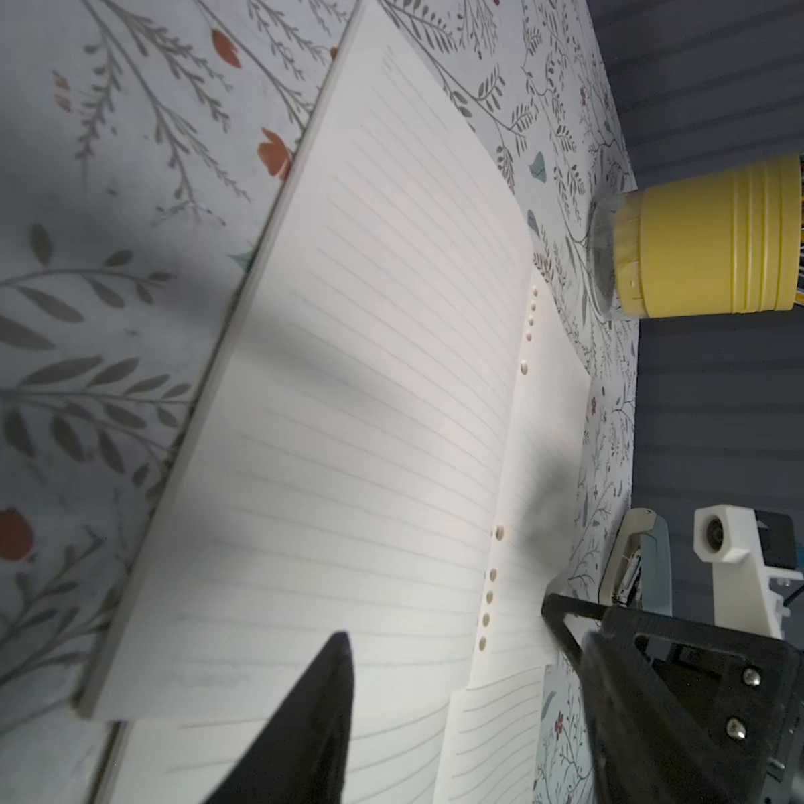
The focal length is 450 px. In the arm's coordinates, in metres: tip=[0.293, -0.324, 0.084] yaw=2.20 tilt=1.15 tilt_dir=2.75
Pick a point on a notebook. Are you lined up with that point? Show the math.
Notebook: at (366, 504)
Going straight down, the gripper lands at: (270, 601)
Error right in the picture ≈ 0.033 m
Error up in the picture ≈ 0.019 m
Picture right, in the arm's axes = (cos(yaw), sin(yaw)) = (cos(2.20), sin(2.20)) = (-0.589, 0.808)
Picture up, in the arm's axes = (-sin(yaw), cos(yaw)) = (-0.808, -0.589)
Move = error right × picture right + error up × picture up = 0.033 × (-0.589, 0.808) + 0.019 × (-0.808, -0.589) = (-0.035, 0.015) m
New position = tip + move = (0.293, -0.324) + (-0.035, 0.015) = (0.258, -0.309) m
Distance to move = √((-0.035)² + 0.015²) = 0.038 m
Lined up (within 0.02 m)? 0.038 ≥ 0.02, so no
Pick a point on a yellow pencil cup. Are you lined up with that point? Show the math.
Yellow pencil cup: at (705, 232)
Going straight down, the gripper lands at: (270, 601)
Error right in the picture ≈ 0.314 m
Error up in the picture ≈ 0.181 m
Picture right, in the arm's axes = (cos(yaw), sin(yaw)) = (cos(2.20), sin(2.20)) = (-0.589, 0.808)
Picture up, in the arm's axes = (-sin(yaw), cos(yaw)) = (-0.808, -0.589)
Move = error right × picture right + error up × picture up = 0.314 × (-0.589, 0.808) + 0.181 × (-0.808, -0.589) = (-0.331, 0.147) m
New position = tip + move = (0.293, -0.324) + (-0.331, 0.147) = (-0.038, -0.177) m
Distance to move = √((-0.331)² + 0.147²) = 0.362 m
Lined up (within 0.02 m)? 0.362 ≥ 0.02, so no
